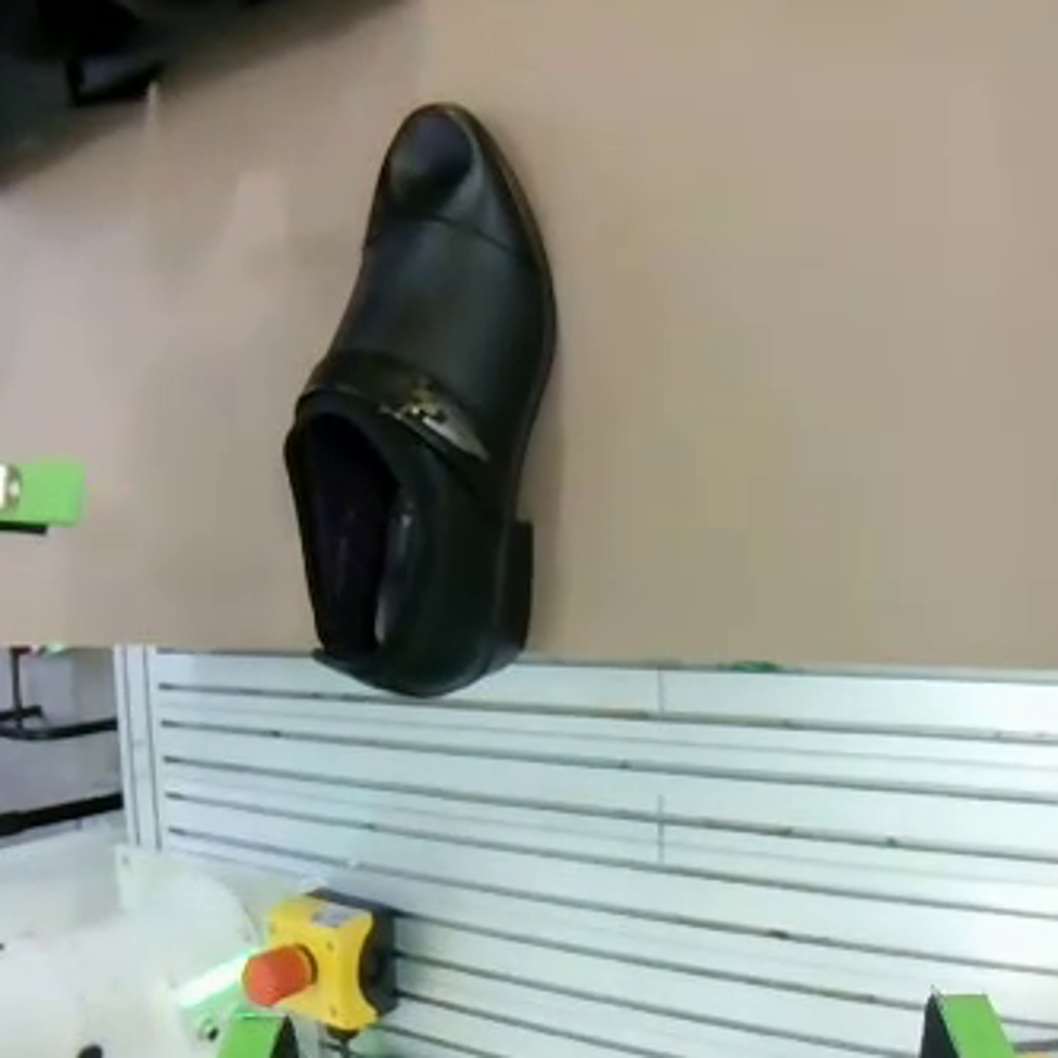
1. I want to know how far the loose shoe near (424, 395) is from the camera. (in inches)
18.0 inches
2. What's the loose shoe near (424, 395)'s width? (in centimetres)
10.2 centimetres
